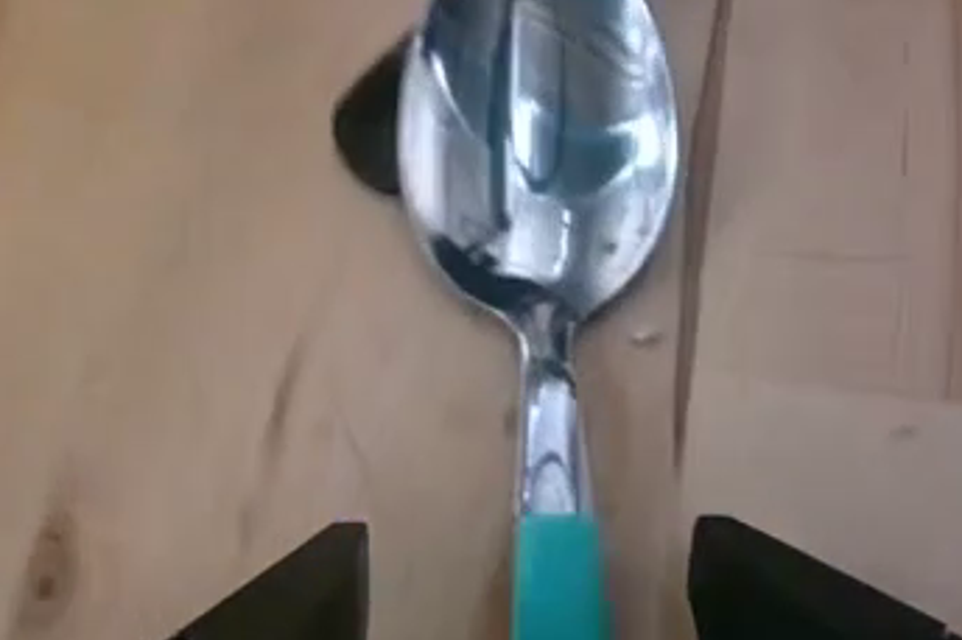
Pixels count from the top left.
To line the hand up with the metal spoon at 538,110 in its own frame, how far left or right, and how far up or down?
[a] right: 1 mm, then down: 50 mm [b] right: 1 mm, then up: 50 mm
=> b
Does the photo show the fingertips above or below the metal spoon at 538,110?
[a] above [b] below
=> b
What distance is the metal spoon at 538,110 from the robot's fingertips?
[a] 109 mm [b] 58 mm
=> b
